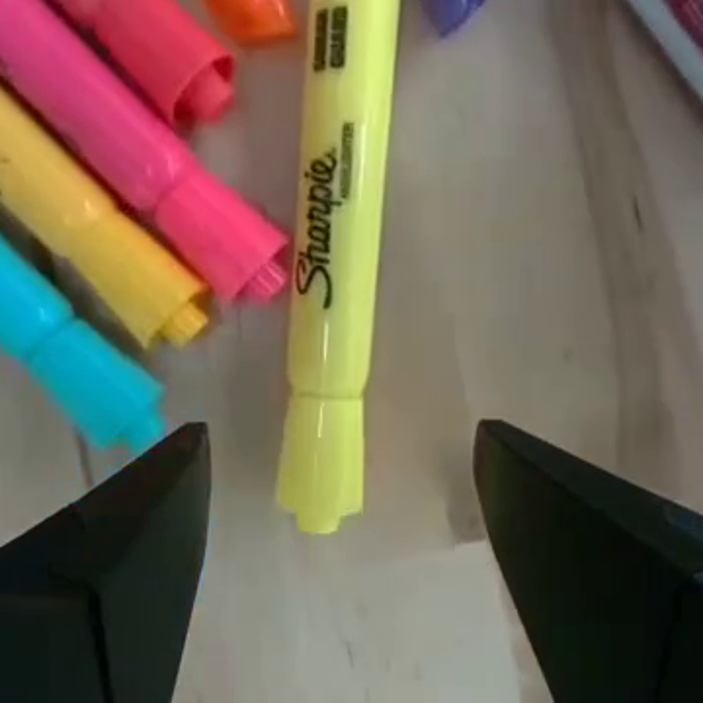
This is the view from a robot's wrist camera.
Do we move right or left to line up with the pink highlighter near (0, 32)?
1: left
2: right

1

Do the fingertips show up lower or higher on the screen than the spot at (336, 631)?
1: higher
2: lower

1

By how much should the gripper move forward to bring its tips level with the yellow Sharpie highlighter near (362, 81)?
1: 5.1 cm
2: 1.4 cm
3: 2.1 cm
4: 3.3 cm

4

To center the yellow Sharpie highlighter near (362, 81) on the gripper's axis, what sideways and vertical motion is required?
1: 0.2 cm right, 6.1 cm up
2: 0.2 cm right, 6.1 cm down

1

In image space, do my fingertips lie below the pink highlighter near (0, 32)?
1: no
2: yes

2

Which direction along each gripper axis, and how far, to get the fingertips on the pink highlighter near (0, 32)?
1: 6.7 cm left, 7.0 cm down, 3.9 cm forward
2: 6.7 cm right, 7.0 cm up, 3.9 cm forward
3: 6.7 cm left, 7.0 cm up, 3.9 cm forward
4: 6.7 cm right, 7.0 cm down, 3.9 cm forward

3

